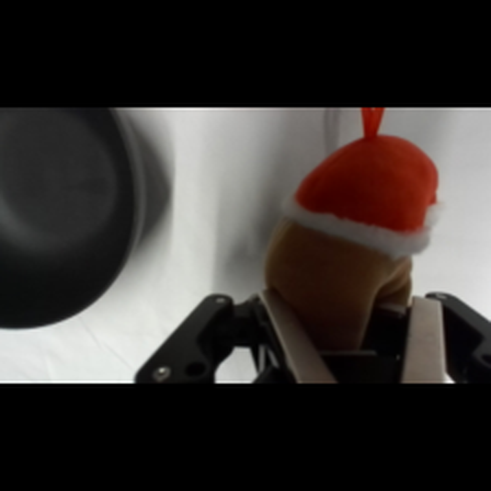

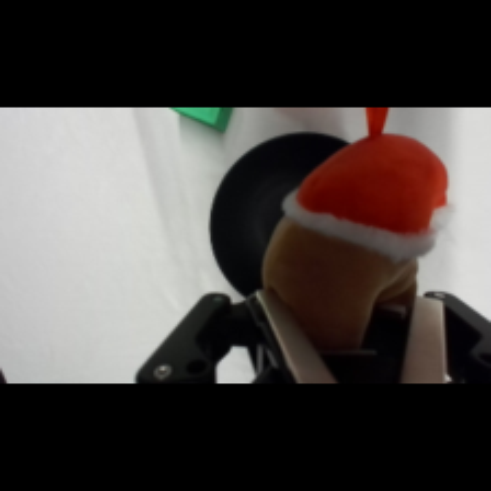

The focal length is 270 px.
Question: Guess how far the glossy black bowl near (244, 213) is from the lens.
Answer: about 0.299 meters

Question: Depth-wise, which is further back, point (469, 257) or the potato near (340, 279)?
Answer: point (469, 257)

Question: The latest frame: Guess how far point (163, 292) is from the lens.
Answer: about 0.351 meters

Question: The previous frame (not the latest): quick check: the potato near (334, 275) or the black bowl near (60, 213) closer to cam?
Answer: the potato

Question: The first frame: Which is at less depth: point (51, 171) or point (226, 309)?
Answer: point (226, 309)

